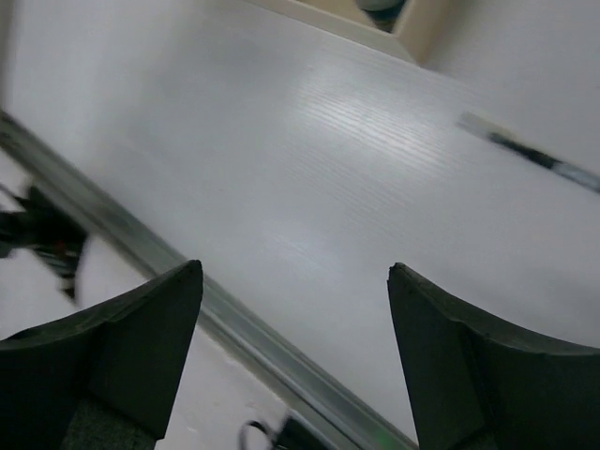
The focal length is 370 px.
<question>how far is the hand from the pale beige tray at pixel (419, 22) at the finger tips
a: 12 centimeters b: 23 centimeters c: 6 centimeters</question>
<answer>b</answer>
